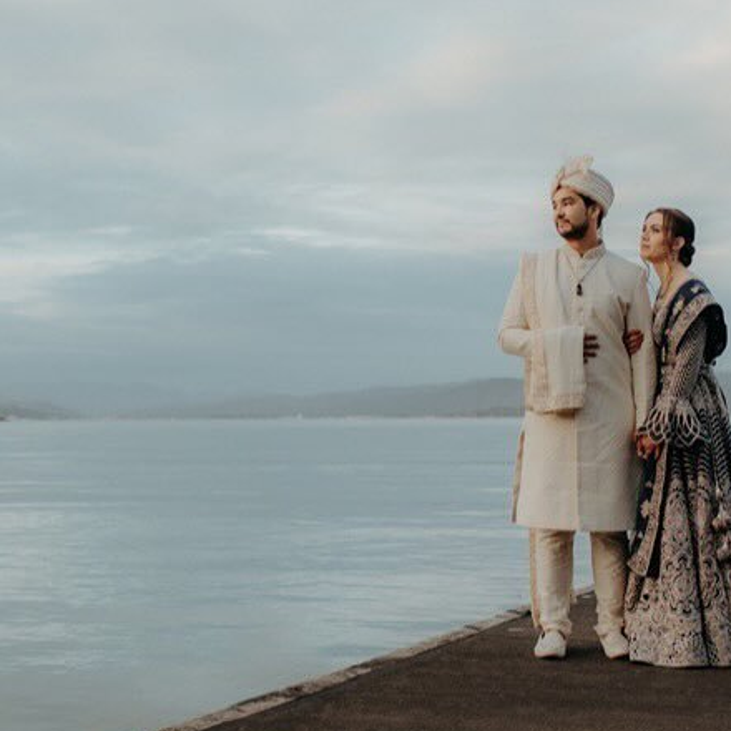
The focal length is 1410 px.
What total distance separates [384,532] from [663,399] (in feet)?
50.7

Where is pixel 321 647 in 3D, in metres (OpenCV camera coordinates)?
(-0.32, 2.06, 10.43)

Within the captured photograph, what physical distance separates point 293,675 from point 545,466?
173 inches

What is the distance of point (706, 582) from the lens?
559cm

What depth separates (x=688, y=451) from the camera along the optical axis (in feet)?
18.5

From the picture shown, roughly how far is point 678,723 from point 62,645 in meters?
7.17

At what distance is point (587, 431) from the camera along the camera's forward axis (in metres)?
5.65

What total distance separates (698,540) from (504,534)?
1485cm

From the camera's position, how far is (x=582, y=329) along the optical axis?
5614 millimetres

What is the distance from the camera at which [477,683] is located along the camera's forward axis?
5.18 m

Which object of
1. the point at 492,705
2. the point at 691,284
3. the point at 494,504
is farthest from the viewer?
the point at 494,504

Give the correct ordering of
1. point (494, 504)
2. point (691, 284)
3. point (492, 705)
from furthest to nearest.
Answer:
point (494, 504) > point (691, 284) > point (492, 705)

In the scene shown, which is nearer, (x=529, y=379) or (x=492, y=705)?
(x=492, y=705)

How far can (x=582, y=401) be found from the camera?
558 centimetres

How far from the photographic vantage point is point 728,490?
552cm

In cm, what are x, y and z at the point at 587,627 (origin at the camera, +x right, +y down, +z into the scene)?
(103, 121, 655)

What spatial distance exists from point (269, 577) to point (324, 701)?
10.5 meters

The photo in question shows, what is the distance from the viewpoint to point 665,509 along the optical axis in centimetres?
556

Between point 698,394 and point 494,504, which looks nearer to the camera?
point 698,394

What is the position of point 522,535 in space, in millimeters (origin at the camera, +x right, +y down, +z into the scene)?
(2207, 2385, 19816)

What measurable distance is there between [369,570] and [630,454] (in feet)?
32.8

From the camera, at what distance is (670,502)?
5559 mm
